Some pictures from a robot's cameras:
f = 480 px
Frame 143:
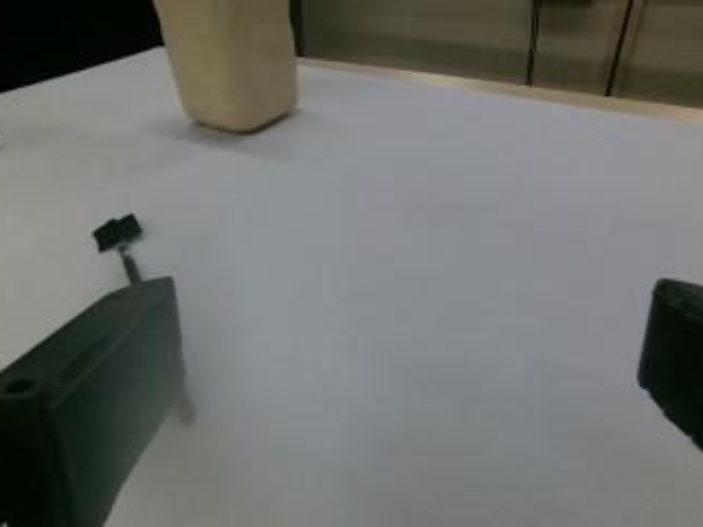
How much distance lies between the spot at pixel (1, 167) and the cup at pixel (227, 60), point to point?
About 19.4 cm.
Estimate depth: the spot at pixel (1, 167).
About 37.1 cm.
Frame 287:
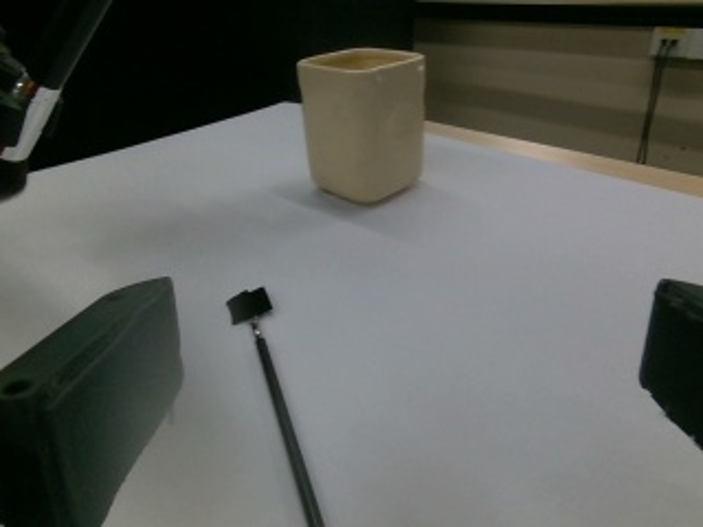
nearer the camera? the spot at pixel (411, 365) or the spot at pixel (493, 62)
The spot at pixel (411, 365).
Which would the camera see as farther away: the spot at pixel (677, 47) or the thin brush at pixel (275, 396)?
The spot at pixel (677, 47).
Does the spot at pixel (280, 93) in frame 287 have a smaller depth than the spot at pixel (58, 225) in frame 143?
No.
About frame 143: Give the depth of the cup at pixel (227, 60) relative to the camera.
About 35.1 cm.
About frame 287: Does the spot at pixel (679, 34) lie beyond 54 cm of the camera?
Yes.
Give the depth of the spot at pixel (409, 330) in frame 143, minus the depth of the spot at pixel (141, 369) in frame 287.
12.6 cm.
